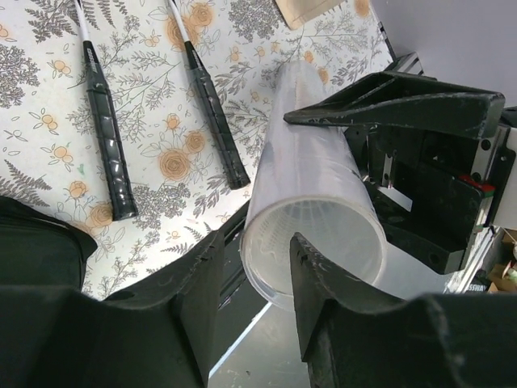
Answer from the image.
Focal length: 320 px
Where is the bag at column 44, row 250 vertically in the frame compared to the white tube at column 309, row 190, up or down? down
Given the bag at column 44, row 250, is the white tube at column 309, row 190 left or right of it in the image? right
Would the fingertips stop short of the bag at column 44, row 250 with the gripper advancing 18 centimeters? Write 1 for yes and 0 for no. 0
